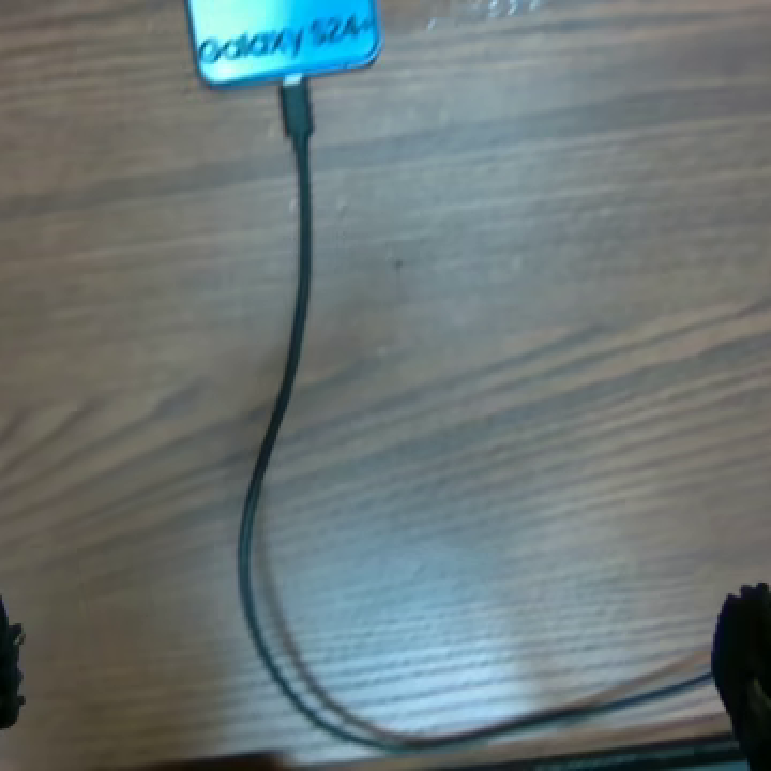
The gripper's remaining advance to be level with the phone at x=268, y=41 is 24 cm.
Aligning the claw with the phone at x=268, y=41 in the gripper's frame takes 3 cm to the left and 7 cm up.
